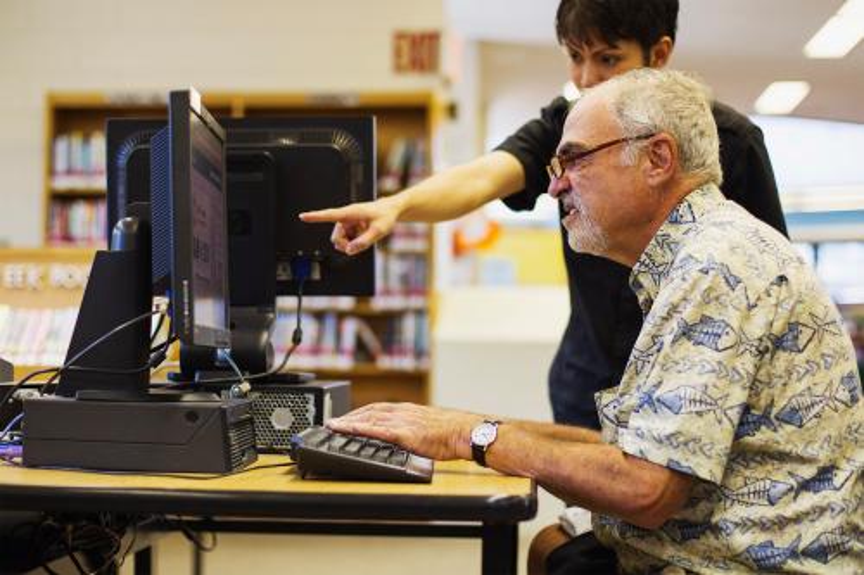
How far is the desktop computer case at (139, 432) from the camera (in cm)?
135.4
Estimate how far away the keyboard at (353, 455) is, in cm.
131.7
